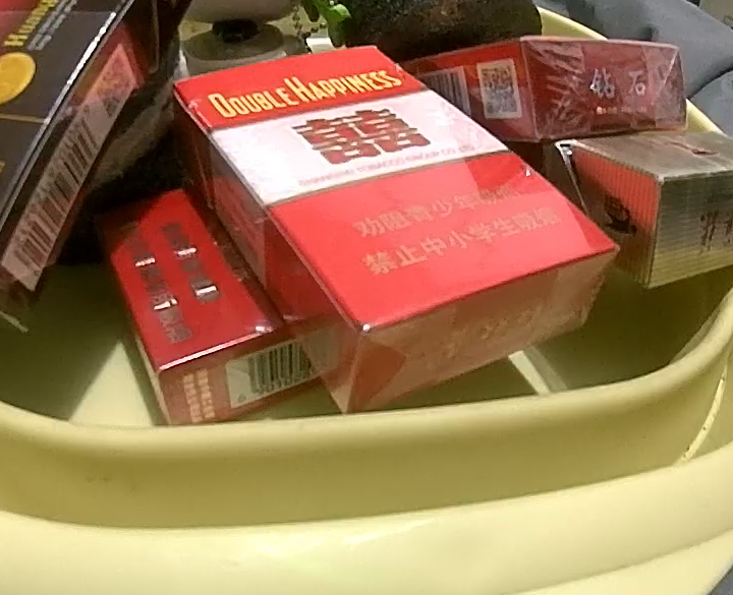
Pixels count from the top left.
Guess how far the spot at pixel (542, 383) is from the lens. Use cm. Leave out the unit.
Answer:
16.1
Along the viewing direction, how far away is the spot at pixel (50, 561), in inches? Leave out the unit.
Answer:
2.7
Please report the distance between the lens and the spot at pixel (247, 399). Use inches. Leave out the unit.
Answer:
5.2
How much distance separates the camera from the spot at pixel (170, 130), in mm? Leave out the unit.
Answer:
153
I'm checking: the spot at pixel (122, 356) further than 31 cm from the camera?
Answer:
no
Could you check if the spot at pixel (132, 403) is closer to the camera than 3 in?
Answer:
no
